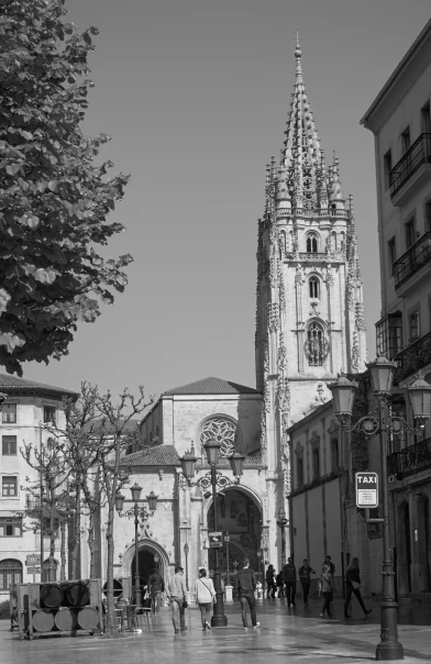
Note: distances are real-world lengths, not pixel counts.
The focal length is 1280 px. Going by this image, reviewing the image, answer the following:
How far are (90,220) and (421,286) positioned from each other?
29229 mm

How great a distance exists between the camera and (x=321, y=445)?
2704 inches

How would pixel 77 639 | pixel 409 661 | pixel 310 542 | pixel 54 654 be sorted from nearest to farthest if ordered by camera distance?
pixel 409 661
pixel 54 654
pixel 77 639
pixel 310 542

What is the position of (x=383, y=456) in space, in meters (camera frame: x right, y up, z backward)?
(2.64, -1.96, -20.22)

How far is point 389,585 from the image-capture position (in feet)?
65.4

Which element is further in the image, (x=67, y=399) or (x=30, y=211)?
(x=67, y=399)

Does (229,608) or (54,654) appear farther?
(229,608)

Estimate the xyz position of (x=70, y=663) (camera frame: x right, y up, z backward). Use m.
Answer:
(-2.48, -5.68, -22.17)

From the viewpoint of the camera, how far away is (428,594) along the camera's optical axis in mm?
40183

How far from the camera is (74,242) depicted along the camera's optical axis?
12770 millimetres

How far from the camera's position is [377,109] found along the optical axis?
46.7 m

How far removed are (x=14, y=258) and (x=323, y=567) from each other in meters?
23.5

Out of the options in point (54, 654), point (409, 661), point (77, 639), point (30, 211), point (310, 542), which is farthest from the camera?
point (310, 542)

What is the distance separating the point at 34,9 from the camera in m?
13.4

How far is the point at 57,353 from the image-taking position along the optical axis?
13355 millimetres

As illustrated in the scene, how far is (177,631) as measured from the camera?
31.8 m

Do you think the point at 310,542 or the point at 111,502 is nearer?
the point at 111,502

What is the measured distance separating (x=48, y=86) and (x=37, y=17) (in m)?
0.85

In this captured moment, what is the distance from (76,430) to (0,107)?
151ft

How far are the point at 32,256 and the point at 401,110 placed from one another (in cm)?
3377

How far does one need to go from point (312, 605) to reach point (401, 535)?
5.58 metres

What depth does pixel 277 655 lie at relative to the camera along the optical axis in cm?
2113

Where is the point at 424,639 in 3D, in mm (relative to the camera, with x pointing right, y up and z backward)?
(3738, -5482, -23014)
